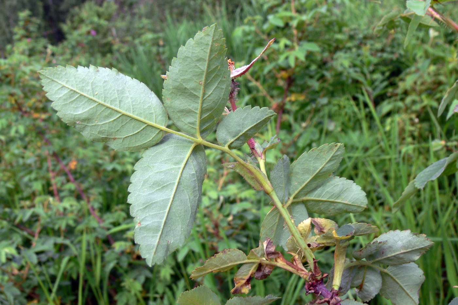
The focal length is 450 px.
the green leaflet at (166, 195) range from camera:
13.3 cm
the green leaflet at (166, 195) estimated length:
3.9 cm
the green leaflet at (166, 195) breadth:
2.1 cm
